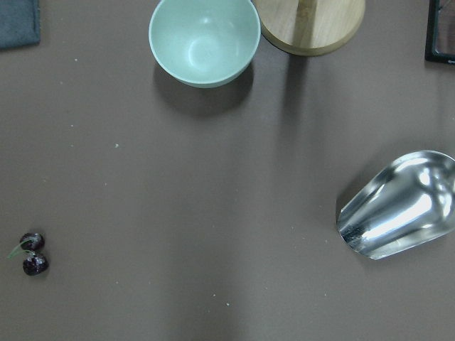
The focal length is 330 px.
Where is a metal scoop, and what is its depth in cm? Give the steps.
Position in the image: (403, 209)
Edge pixels: (386, 167), (415, 245)
Span in pixels = √((415 − 386)² + (245 − 167)²) = 83 px
Actual span ≈ 9.3 cm
Distance from the camera = focal length × actual span / span in pixels = 330 × 9.3 / 83 = 37.0 cm
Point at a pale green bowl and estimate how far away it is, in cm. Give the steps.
Position in the image: (204, 40)
Edge pixels: (150, 44), (257, 44)
Span in pixels = 257 − 150 = 107 px
Actual span ≈ 12.8 cm
Distance from the camera = focal length × actual span / span in pixels = 330 × 12.8 / 107 = 39.5 cm
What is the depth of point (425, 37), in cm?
43.4
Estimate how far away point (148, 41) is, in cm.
45.5
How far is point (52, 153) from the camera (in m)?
0.44
